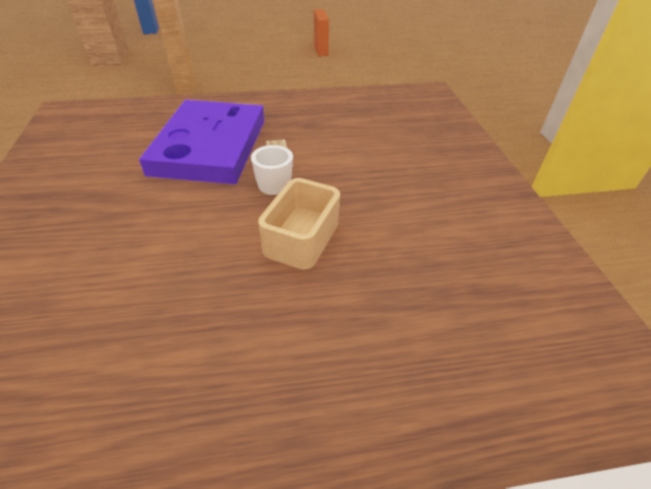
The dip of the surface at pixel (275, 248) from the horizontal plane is 90 deg.
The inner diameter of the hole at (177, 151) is 4 cm.
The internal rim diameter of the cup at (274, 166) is 4 cm.
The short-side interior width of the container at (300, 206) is 5 cm.
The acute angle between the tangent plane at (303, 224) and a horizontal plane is 0 deg.
